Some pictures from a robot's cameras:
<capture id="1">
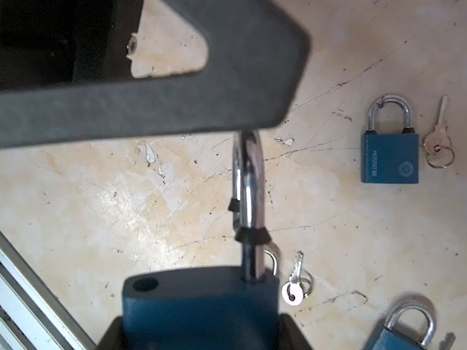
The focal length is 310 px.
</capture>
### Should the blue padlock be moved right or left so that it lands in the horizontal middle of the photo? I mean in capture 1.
Left.

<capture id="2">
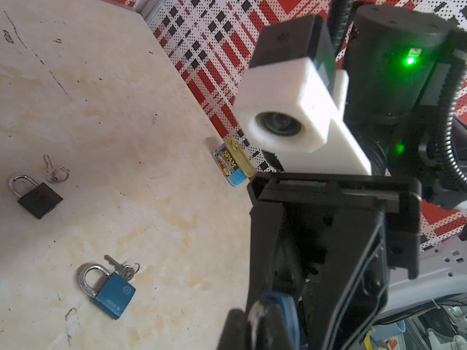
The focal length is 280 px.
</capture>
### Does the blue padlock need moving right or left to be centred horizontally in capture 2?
Right.

